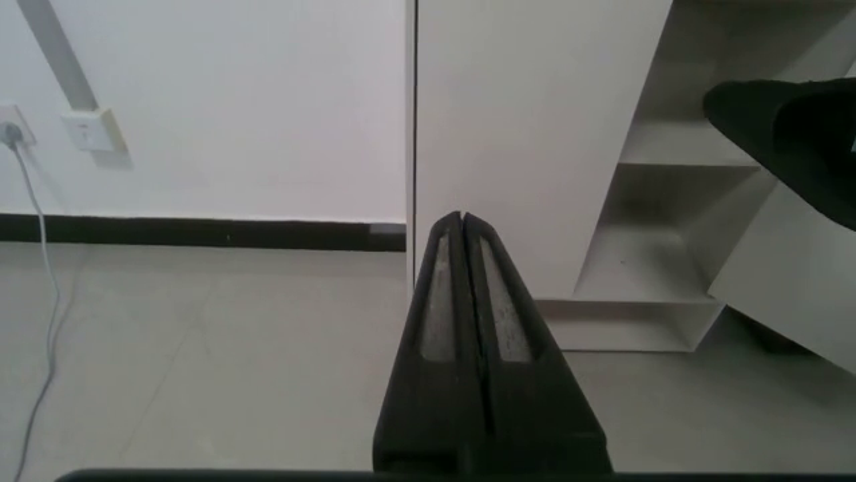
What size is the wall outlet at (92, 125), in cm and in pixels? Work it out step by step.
Physical span ≈ 5.8 cm
Edges: (91, 111), (95, 150)
Apparent span = √((95 - 91)² + (150 - 111)²) = 39 px
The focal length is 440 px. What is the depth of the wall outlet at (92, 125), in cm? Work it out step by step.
Depth = focal length · physical span / apparent span = 440 · 5.8 / 39 = 65.4 cm
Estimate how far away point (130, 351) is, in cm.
62.6
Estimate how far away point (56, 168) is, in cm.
68.9
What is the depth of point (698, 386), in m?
0.630
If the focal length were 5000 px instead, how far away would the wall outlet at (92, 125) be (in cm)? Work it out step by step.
Depth = focal length · physical span / apparent span = 5000 · 5.8 / 39 = 743.6 cm
